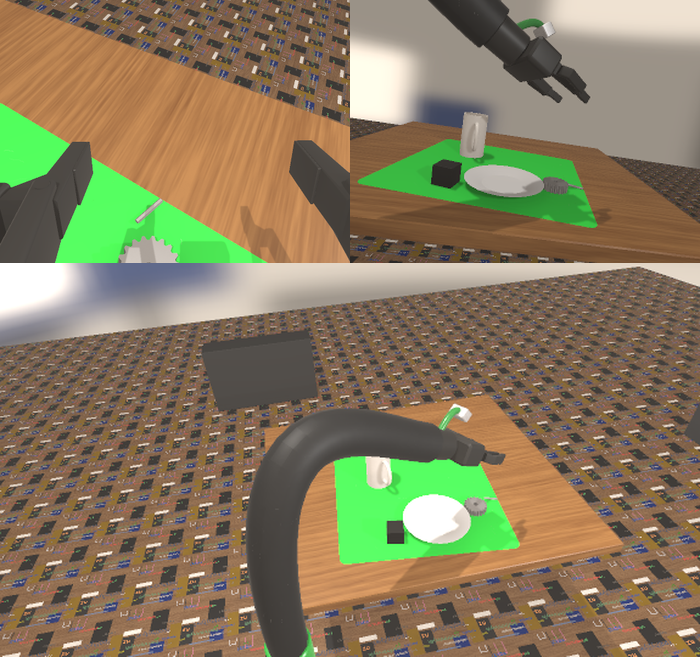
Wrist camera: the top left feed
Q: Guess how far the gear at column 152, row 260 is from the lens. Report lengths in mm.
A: 272 mm.
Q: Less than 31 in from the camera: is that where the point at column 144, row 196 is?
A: Yes.
